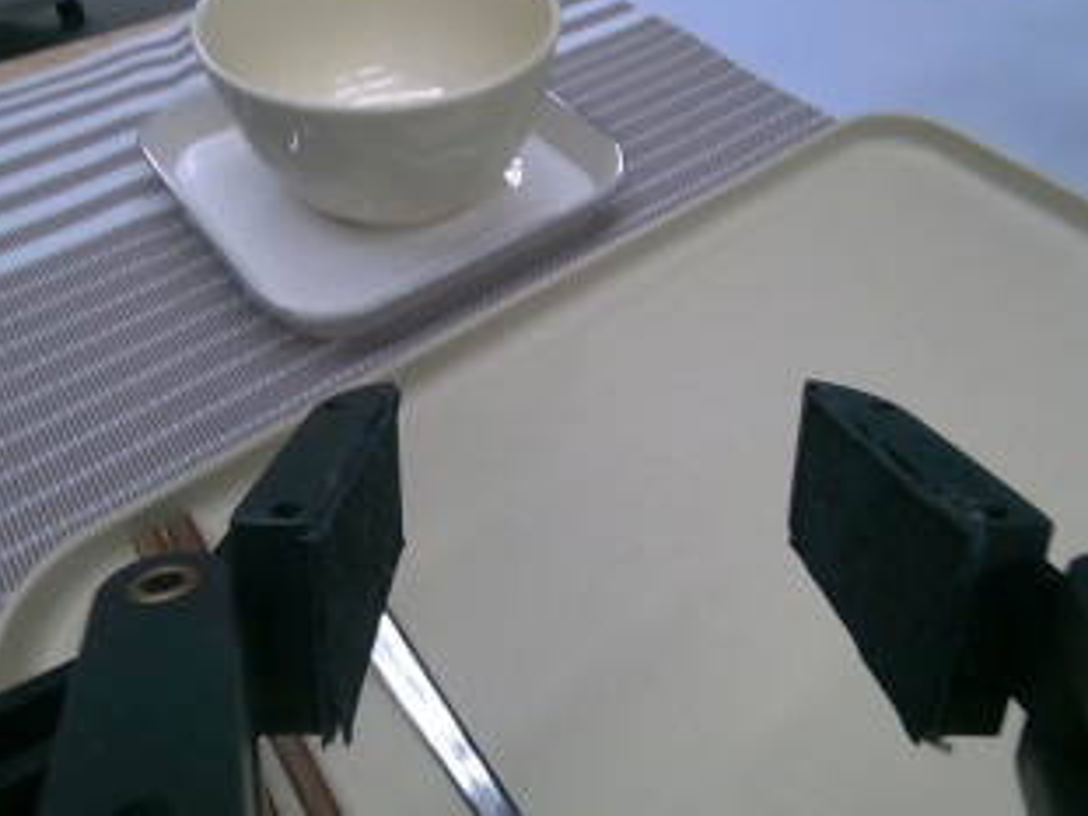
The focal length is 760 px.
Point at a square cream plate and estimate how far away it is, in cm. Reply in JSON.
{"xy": [334, 274], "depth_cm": 26.7}
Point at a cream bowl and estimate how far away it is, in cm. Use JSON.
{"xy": [376, 71], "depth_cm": 30.4}
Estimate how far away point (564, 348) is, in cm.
24.7
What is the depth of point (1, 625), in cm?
17.6
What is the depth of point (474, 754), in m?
0.172
